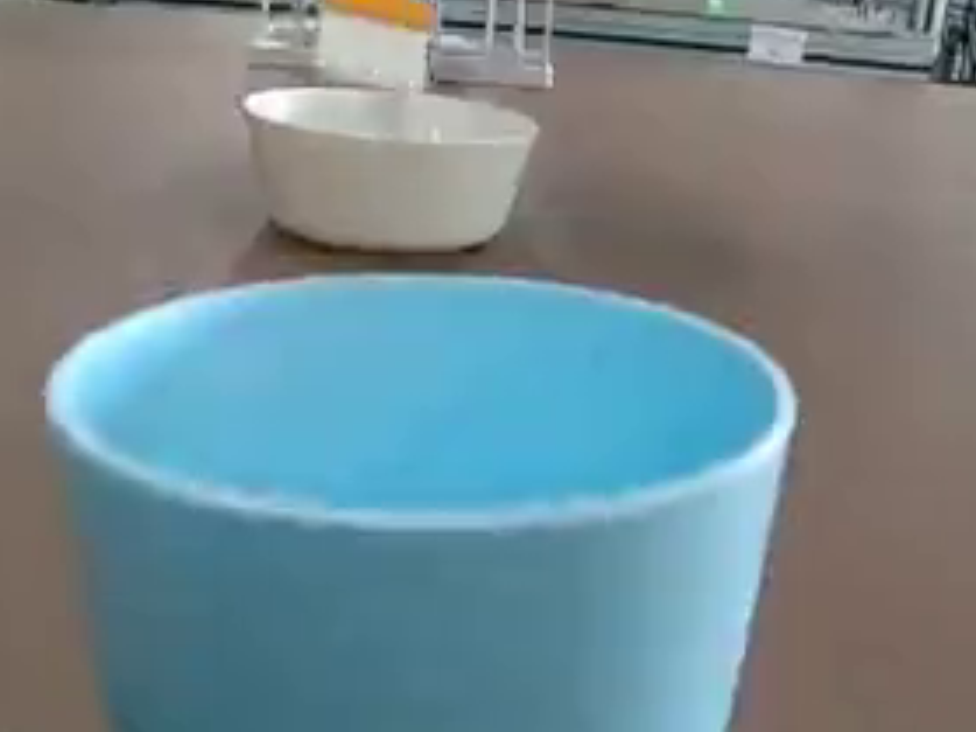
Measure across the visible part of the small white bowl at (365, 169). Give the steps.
Physical span ≈ 10.2 cm
Edges: (257, 164), (519, 178)
Span in the image = √((519 - 257)² + (178 - 164)²) = 262 px
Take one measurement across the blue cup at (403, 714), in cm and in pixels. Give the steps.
Physical span ≈ 5.9 cm
Edges: (110, 714), (729, 714)
Span in the image = 729 - 110 = 619 px
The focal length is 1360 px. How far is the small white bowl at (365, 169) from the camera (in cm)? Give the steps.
Distance = focal length · physical span / span in the image = 1360 · 10.2 / 262 = 52.9 cm
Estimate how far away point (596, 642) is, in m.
0.11
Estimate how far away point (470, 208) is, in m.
0.52
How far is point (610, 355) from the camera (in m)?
0.16
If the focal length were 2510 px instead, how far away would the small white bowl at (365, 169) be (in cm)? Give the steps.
Distance = focal length · physical span / span in the image = 2510 · 10.2 / 262 = 97.7 cm
